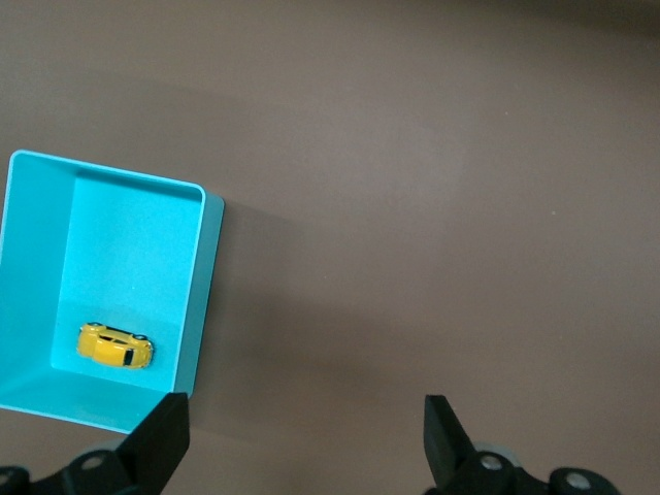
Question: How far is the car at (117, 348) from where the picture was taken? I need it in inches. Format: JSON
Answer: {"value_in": 21.8}

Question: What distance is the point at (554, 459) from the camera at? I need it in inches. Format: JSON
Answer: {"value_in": 22.6}

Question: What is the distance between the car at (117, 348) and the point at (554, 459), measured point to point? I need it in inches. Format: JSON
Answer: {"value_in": 25.4}

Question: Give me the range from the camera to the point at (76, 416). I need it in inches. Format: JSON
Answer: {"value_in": 19.8}

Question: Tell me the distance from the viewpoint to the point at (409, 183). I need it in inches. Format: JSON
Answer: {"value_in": 22.0}

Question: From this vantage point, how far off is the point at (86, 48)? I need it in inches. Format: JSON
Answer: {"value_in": 22.4}

